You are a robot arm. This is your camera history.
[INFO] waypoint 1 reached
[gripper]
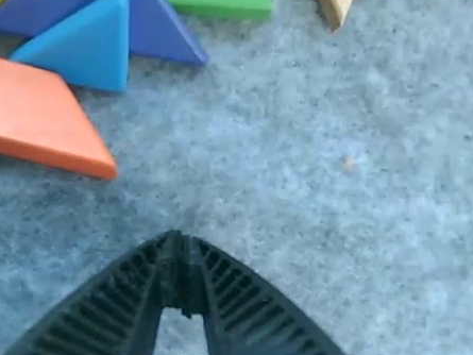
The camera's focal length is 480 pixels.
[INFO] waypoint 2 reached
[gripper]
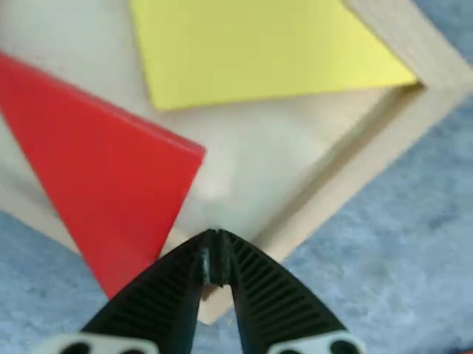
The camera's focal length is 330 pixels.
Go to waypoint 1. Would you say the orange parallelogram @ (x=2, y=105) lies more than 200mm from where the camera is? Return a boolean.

false

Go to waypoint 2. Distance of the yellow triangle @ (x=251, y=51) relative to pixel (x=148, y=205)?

63mm

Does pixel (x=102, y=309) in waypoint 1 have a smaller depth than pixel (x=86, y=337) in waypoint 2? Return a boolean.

false

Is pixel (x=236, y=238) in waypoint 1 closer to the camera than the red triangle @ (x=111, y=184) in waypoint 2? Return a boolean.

false

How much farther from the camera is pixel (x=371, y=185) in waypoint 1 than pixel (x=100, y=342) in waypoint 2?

77mm

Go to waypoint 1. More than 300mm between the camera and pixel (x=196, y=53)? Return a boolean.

false

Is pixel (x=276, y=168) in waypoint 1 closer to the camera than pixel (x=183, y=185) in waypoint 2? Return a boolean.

false

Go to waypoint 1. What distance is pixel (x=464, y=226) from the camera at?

151mm

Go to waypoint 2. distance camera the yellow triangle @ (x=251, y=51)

92mm

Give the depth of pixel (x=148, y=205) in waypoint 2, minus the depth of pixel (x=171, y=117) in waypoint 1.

-21mm

